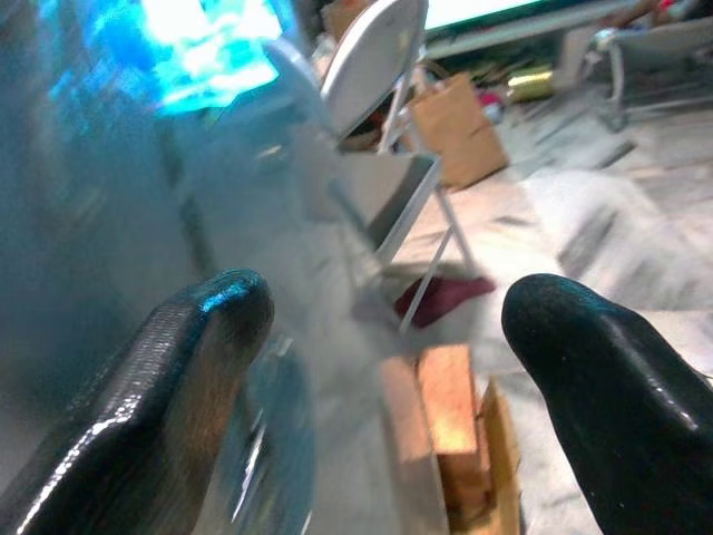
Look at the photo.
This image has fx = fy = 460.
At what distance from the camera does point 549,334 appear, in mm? 85 millimetres
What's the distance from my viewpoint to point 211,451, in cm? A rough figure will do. 8 centimetres
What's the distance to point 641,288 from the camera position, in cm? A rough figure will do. 103 centimetres
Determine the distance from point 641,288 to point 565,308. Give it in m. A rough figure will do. 1.12 metres
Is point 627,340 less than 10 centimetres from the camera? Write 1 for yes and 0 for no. 1
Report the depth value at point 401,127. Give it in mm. 1001 millimetres
